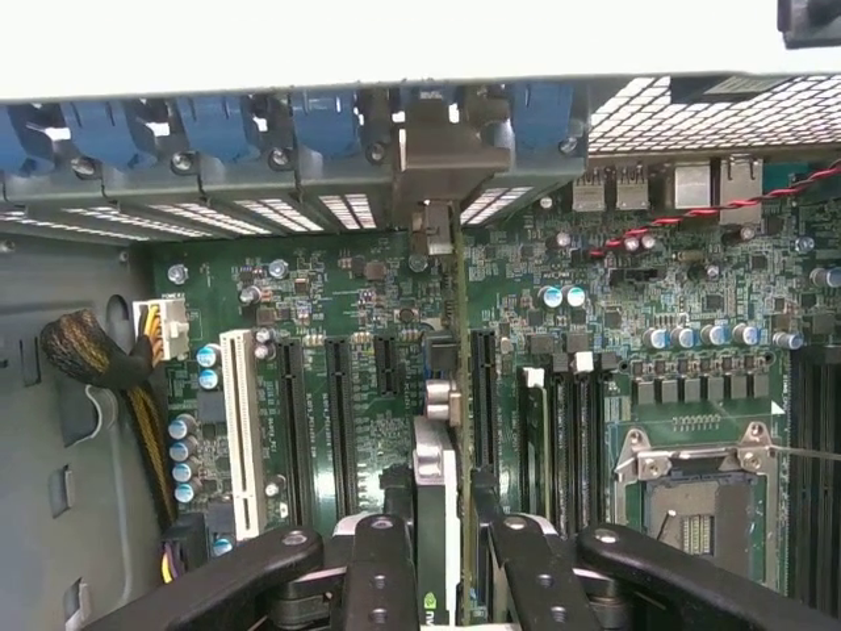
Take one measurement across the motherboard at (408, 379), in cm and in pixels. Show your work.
Actual size ~ 27.6 cm
Edges: (166, 374), (791, 388)
Size in pixels = sqrt((791 - 166)**2 + (388 - 374)**2) = 625 px
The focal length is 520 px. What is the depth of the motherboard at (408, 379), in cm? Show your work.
Depth = focal length * actual size / size in pixels = 520 * 27.6 / 625 = 23.0 cm
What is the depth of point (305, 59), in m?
0.067
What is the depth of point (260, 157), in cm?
10.8
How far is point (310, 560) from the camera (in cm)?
9.3
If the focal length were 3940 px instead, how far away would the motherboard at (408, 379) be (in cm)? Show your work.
Depth = focal length * actual size / size in pixels = 3940 * 27.6 / 625 = 174.0 cm
